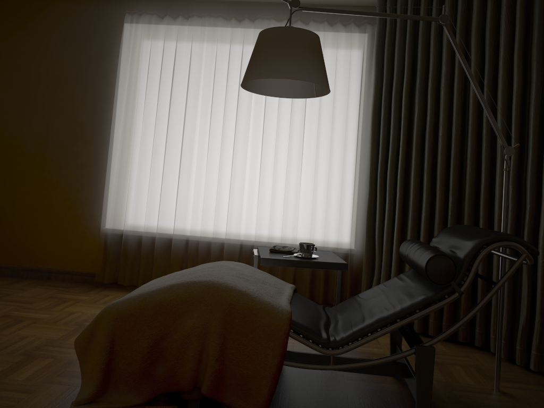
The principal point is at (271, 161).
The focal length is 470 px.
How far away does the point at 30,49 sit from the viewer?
412 centimetres

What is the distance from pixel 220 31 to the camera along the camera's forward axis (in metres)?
3.88

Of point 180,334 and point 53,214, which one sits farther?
point 53,214

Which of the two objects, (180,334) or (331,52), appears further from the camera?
(331,52)

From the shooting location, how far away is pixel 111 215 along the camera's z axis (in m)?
3.84

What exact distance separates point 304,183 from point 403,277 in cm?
156

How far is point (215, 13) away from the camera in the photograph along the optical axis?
3.99m

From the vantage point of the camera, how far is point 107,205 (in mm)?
3880

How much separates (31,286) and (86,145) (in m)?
1.21

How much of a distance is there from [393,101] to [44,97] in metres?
2.94

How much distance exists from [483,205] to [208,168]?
2.05m

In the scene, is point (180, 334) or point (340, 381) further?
point (340, 381)

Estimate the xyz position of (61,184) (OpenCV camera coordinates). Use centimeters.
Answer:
(-180, 19, 401)

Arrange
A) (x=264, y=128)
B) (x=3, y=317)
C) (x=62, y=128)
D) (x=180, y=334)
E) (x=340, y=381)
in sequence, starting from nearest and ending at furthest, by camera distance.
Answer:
(x=180, y=334) < (x=340, y=381) < (x=3, y=317) < (x=264, y=128) < (x=62, y=128)

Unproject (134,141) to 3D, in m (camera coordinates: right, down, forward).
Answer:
(-1.14, -0.17, 3.89)

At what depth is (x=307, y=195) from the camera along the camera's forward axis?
3.76 m

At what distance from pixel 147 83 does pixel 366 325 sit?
278cm

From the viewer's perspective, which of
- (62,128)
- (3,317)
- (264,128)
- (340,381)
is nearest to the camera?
(340,381)

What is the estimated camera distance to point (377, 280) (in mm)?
3465

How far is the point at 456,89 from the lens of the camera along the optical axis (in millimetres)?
3127

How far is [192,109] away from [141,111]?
44cm

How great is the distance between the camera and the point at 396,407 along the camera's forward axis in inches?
80.2

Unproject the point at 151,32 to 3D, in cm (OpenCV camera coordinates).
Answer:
(-101, -108, 393)
